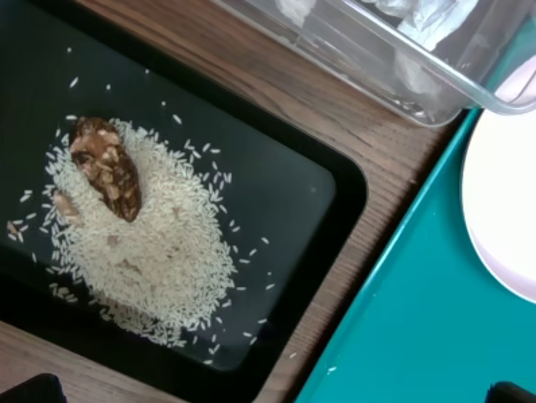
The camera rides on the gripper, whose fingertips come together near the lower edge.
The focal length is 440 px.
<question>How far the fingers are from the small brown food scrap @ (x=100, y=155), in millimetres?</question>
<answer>216</answer>
